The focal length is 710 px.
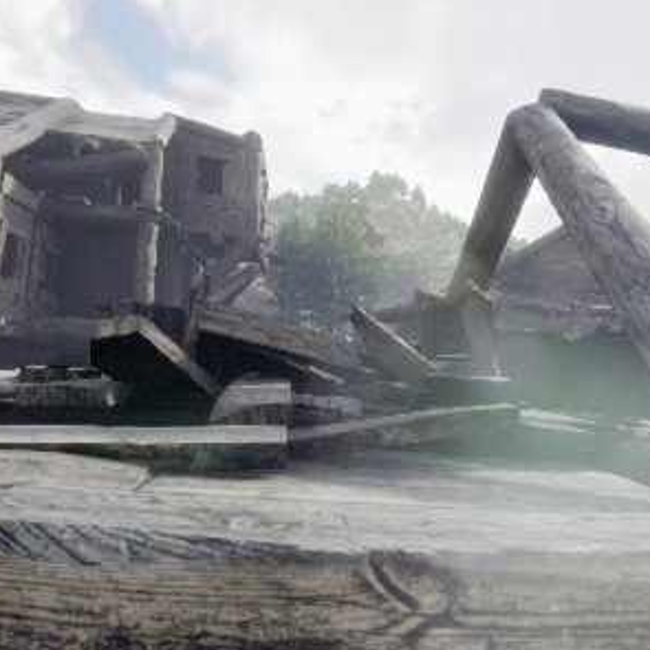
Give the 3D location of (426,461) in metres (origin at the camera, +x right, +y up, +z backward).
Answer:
(0.52, -0.68, -3.50)

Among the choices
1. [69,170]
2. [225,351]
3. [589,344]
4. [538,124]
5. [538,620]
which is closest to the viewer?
[538,620]

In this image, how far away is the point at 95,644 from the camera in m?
1.48

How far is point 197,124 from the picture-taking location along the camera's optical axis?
66.7 ft

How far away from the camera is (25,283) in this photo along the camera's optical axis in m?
17.6

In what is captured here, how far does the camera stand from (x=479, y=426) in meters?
3.41

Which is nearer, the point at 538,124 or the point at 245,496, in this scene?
the point at 245,496

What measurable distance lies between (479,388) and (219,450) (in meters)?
2.35

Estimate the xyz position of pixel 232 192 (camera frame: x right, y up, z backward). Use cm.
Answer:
(-236, 367, -2035)

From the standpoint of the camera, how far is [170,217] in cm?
1921

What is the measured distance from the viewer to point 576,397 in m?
9.92

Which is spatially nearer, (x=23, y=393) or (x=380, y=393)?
(x=23, y=393)

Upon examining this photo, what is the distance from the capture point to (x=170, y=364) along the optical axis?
3.79 m

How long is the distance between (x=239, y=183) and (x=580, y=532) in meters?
19.4

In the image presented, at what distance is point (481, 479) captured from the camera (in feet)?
9.81

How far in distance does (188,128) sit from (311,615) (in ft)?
65.9

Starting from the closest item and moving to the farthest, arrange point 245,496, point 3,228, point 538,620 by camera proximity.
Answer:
point 538,620, point 245,496, point 3,228

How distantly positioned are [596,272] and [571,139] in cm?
189

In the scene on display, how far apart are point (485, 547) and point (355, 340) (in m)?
27.2

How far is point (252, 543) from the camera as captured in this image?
59.3 inches

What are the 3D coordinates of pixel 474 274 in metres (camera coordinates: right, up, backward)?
(1.77, 0.59, -8.02)

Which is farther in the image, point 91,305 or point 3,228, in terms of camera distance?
point 91,305

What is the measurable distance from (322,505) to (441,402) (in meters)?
2.35
